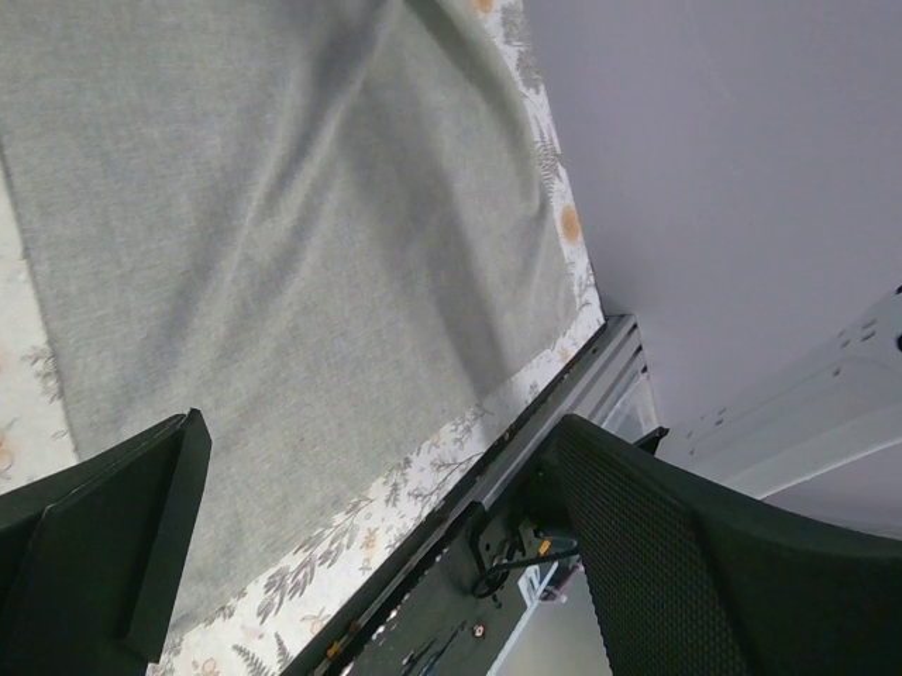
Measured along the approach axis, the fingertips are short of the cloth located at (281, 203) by 0.220 meters.
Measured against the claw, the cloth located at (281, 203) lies left.
